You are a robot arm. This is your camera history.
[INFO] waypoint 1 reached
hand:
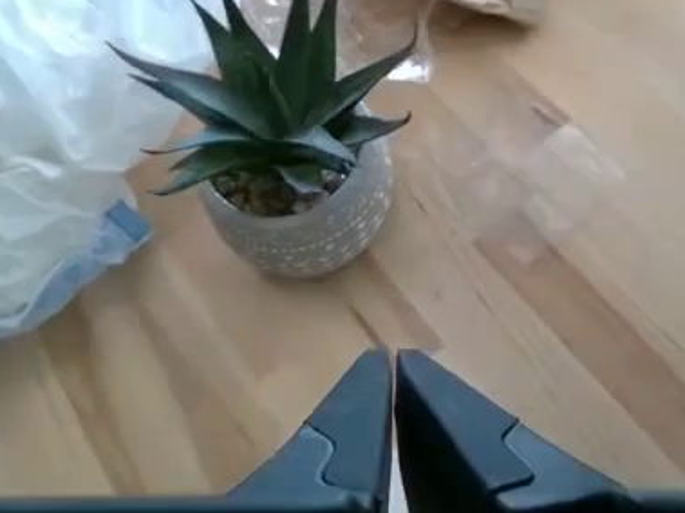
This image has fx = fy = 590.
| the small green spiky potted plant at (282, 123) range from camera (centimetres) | 24.5 |
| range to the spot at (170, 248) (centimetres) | 33.4 |
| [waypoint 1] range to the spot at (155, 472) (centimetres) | 28.8 |
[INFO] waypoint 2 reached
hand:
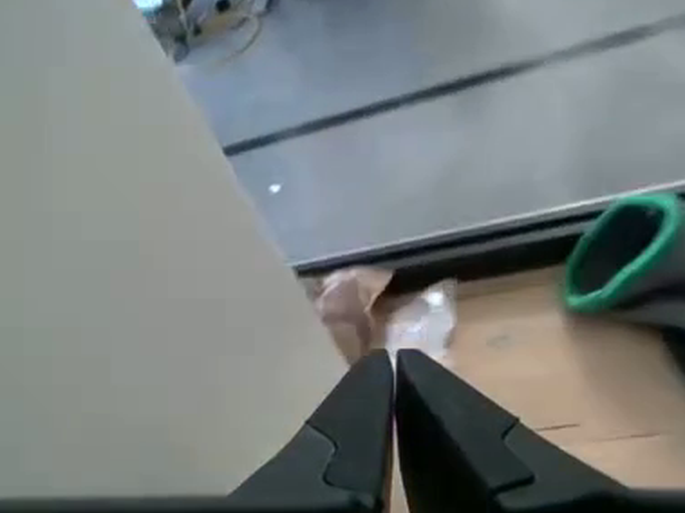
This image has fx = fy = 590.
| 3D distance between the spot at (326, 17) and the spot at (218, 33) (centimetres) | 63.9 |
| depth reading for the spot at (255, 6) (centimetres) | 296.8 |
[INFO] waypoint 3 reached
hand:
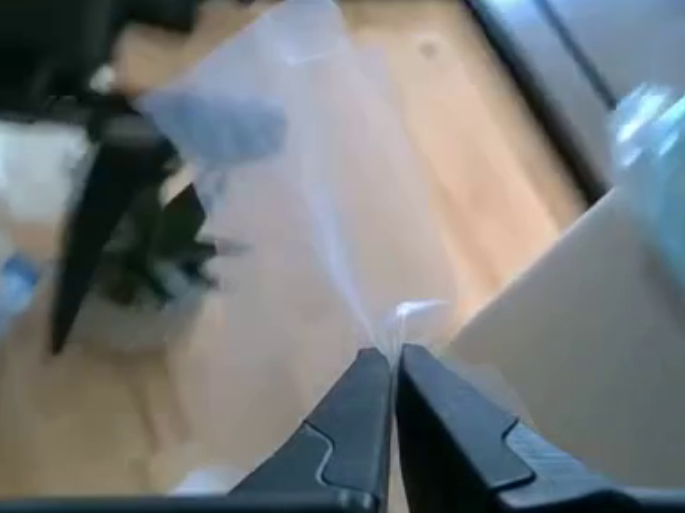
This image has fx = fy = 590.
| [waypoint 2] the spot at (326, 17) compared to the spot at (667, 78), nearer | spot at (667, 78) |
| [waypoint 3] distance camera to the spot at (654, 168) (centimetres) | 27.2 |
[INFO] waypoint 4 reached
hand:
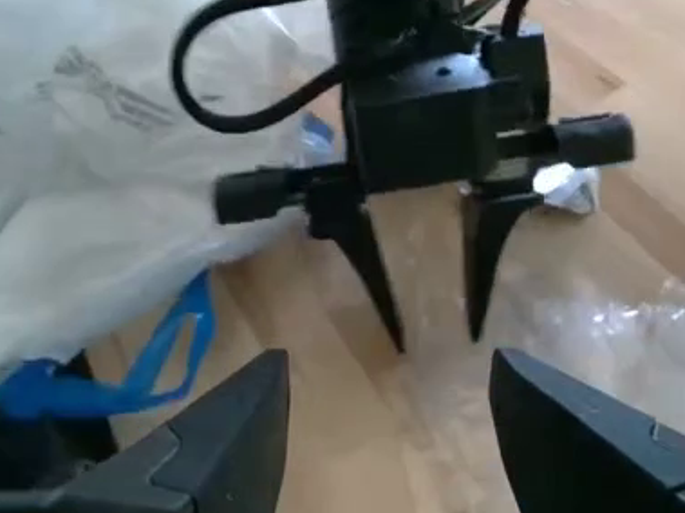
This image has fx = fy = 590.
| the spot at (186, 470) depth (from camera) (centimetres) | 6.2 |
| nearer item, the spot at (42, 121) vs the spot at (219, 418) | spot at (219, 418) |
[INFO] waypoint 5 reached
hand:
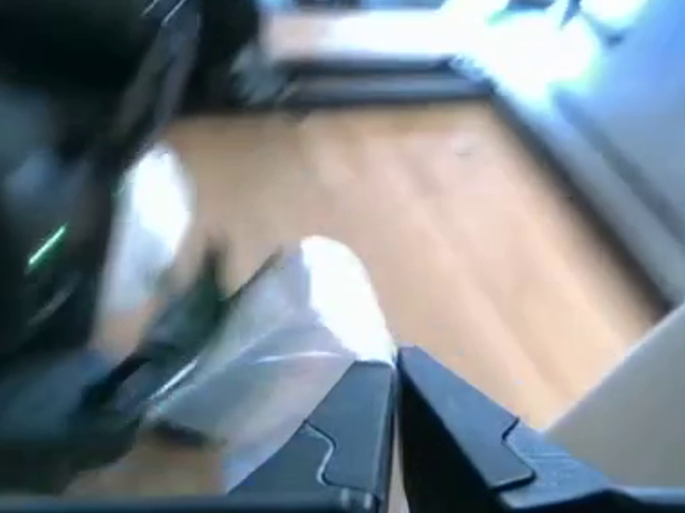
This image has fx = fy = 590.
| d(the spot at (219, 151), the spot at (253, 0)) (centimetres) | 13.9 |
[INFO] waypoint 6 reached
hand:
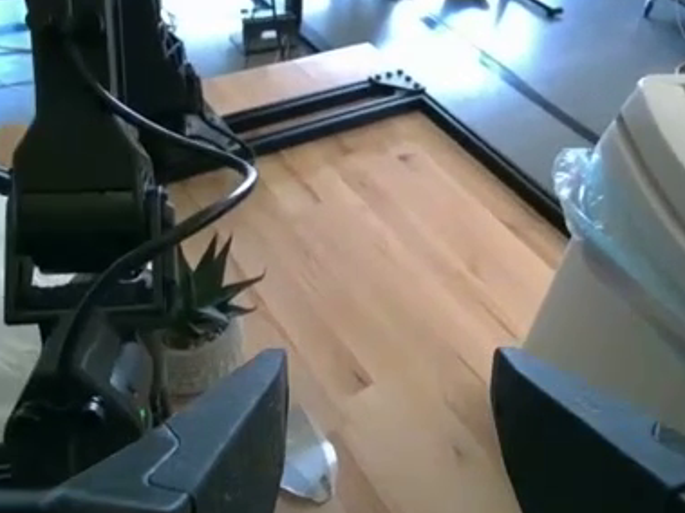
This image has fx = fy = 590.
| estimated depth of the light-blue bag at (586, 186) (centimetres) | 33.7 |
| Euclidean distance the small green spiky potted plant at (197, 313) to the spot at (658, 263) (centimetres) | 31.8 |
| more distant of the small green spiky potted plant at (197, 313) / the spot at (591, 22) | spot at (591, 22) |
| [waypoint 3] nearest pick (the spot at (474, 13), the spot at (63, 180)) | spot at (63, 180) |
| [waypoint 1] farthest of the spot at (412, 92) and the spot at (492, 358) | spot at (412, 92) |
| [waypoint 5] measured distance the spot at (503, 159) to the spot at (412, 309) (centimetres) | 27.0 |
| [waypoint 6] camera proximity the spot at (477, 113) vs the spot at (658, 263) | spot at (658, 263) |
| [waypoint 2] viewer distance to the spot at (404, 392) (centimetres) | 8.9 |
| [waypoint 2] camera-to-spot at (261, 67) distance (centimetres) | 250.7 |
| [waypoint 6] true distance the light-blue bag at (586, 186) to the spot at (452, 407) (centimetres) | 26.1 |
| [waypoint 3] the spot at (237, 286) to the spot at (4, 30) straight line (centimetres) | 30.5 |
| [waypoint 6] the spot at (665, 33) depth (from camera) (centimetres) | 308.0 |
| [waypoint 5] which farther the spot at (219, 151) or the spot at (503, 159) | spot at (503, 159) |
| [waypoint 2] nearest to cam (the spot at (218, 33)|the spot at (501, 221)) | spot at (501, 221) |
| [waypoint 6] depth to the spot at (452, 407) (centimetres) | 52.5 |
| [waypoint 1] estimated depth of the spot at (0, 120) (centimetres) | 27.8 |
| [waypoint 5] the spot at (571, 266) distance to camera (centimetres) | 61.2 |
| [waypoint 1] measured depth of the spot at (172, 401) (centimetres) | 30.0 |
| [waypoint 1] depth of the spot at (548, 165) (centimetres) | 31.0 |
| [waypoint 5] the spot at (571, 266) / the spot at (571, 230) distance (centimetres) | 5.5 |
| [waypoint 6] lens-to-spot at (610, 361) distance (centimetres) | 33.4 |
